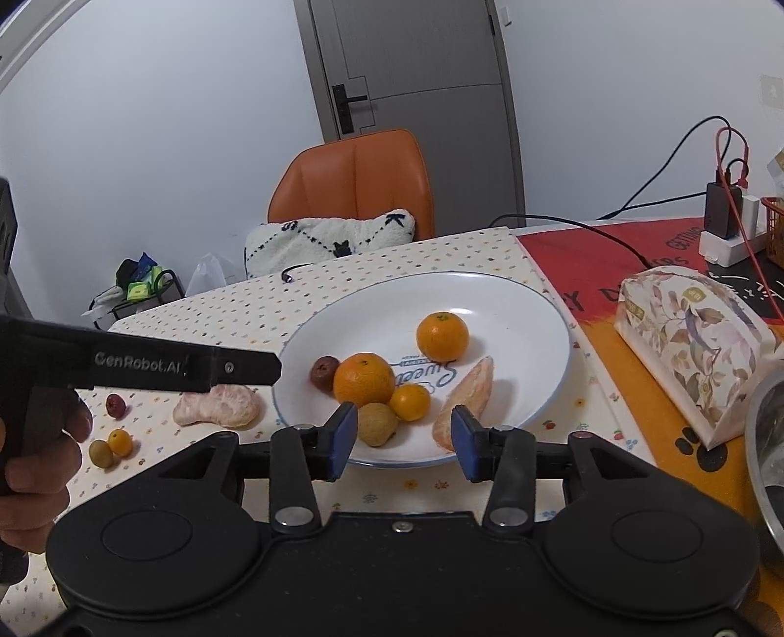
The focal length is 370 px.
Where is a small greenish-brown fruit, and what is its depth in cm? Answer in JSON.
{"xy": [379, 421], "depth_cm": 21.1}
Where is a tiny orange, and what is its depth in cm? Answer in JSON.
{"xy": [409, 403], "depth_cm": 22.2}
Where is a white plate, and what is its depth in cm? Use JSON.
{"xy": [513, 324], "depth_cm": 27.5}
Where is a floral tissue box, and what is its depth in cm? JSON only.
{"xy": [695, 334], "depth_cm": 17.1}
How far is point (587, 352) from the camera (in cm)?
25.2
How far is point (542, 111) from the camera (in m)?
1.193
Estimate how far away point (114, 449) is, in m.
0.234
